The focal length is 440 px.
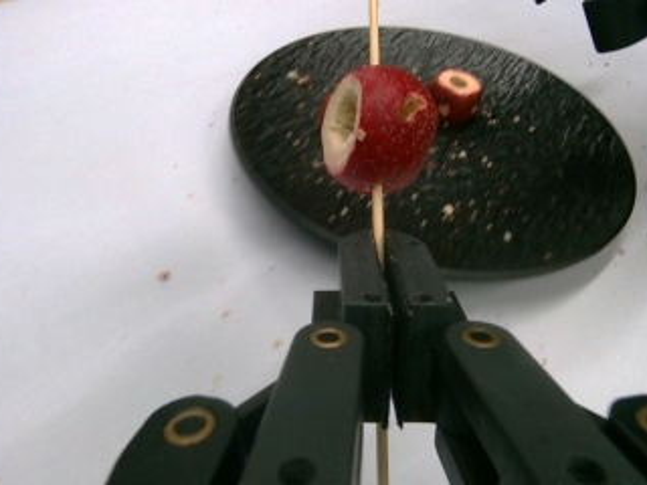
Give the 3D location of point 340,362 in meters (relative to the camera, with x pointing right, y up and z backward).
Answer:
(0.003, -0.018, -0.064)

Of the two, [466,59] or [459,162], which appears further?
[466,59]

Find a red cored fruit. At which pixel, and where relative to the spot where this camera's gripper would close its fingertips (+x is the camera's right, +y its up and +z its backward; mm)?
(379, 130), offset (-2, 29, 29)

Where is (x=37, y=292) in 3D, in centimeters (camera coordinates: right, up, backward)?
(-11.3, -2.0, -17.4)

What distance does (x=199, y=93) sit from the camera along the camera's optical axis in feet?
0.89

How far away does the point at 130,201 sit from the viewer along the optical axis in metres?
0.21

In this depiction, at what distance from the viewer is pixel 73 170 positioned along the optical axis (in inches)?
8.65

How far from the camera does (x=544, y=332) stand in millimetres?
178

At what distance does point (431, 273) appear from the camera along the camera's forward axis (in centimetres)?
8.3

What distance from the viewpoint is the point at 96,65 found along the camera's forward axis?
28.2 cm

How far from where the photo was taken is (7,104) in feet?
0.82

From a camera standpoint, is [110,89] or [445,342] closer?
[445,342]

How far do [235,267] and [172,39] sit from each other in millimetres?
208

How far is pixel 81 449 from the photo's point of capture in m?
0.14

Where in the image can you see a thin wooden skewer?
[375,31]

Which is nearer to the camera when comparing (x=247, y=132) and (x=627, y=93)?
(x=247, y=132)

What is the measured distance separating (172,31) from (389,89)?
0.29 meters

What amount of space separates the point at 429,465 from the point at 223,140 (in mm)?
186

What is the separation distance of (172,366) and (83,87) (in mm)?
196

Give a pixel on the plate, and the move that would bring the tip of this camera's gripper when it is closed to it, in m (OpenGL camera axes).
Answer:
[532, 203], offset (0.089, 0.027, -0.097)
